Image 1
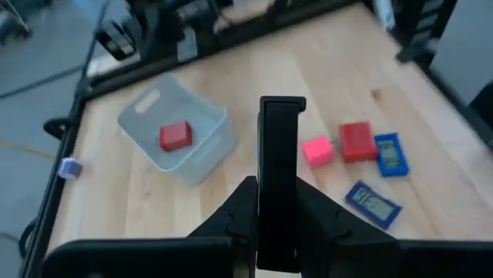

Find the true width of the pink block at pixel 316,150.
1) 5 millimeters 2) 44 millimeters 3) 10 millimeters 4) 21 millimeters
2
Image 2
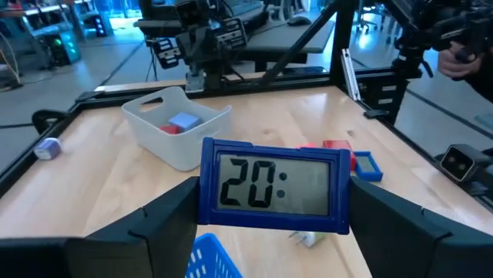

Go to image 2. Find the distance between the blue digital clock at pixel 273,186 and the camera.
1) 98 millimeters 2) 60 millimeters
1
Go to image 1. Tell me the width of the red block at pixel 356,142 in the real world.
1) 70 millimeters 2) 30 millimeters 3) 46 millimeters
3
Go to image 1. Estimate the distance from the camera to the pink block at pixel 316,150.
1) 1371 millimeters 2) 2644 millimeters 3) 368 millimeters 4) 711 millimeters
3
